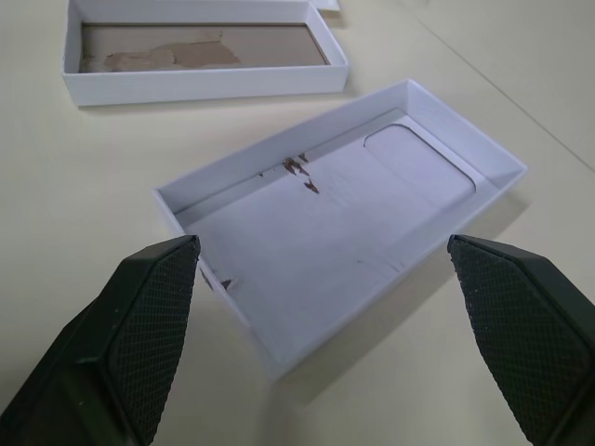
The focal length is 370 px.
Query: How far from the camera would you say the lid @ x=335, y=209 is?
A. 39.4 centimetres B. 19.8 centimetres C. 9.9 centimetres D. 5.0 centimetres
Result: B
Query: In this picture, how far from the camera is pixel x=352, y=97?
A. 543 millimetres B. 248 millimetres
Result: B
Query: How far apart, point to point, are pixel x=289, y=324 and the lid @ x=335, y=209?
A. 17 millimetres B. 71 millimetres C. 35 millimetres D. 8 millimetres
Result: B
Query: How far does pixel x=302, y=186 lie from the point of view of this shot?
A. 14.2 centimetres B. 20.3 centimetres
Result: B
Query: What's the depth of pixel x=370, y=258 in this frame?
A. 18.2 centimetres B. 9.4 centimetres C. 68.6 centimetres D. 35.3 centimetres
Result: A
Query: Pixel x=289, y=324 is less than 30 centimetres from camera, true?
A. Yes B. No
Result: A
